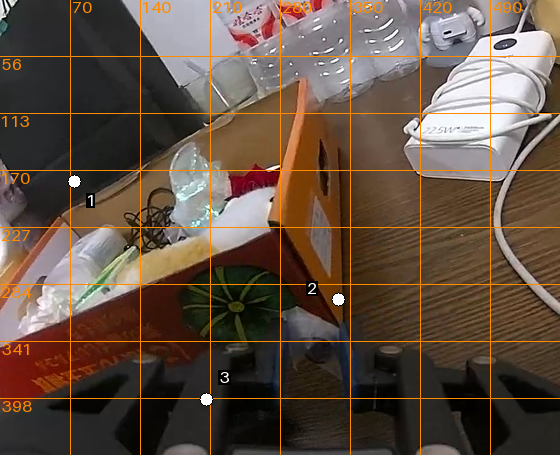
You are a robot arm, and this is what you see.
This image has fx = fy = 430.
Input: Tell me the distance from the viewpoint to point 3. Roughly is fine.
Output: Close to 7 centimeters.
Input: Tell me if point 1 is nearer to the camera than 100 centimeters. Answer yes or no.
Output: yes
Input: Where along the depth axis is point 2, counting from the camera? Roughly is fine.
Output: 22 centimeters, roughly.
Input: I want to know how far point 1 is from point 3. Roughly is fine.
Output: roughly 54 centimeters
